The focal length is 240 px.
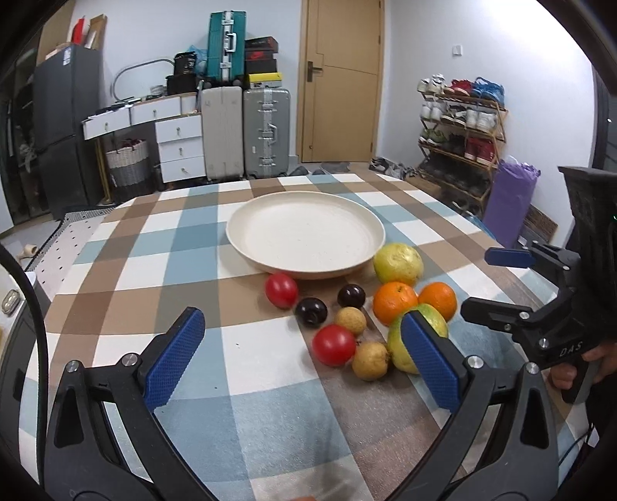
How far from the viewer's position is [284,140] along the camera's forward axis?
1569mm

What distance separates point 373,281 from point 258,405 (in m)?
0.16

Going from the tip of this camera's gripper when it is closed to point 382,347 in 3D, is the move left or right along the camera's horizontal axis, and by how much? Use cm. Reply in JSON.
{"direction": "right", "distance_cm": 5.6}

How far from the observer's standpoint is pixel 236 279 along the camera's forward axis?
0.22 m

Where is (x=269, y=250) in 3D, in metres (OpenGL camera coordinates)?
(-0.036, -0.011, -0.269)

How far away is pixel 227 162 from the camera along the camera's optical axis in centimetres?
155.5

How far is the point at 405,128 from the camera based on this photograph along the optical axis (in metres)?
1.77

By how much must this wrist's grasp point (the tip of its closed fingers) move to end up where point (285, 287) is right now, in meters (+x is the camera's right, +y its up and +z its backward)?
(-0.013, -0.003, -0.060)

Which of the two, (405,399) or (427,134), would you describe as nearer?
(405,399)

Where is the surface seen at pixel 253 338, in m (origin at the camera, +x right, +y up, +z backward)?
(-0.037, -0.074, -0.168)

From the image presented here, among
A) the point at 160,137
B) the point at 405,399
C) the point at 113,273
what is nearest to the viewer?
the point at 405,399

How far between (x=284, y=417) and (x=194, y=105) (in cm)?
171.0

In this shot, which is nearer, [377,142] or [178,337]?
[178,337]

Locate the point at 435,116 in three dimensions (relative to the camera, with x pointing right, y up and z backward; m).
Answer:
(0.859, 0.797, -1.184)

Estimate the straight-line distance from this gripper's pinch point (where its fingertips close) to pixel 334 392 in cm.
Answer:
6.9

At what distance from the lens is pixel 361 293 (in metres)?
0.19

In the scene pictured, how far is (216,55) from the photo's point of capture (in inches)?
44.62

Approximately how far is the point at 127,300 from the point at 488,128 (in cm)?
155.2

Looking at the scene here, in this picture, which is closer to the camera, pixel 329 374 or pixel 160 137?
pixel 329 374

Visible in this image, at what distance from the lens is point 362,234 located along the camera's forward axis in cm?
30.2

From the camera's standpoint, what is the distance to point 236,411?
11.6cm

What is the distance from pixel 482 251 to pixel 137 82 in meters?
2.18

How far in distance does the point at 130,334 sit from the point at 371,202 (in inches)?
15.97

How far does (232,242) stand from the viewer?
0.23 m

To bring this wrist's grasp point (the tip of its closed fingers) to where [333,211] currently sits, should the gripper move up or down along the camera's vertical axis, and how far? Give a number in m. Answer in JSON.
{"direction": "up", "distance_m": 0.080}

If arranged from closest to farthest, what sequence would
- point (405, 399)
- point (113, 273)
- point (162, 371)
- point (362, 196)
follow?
point (162, 371)
point (405, 399)
point (113, 273)
point (362, 196)

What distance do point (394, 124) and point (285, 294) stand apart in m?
2.23
